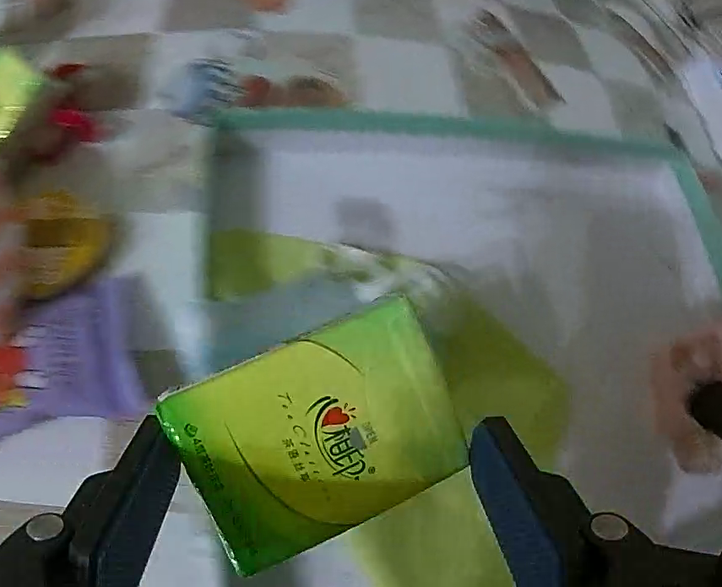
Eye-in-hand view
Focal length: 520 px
Estimate the camera's range to the surface at <276, 79>. (Unit: mm)
Answer:
270
Point to any wrapped packets.
Answer:
<66, 365>
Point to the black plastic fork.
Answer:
No black plastic fork in this image
Depth estimate for the surface at <614, 302>, please. (Unit: mm)
Answer:
255
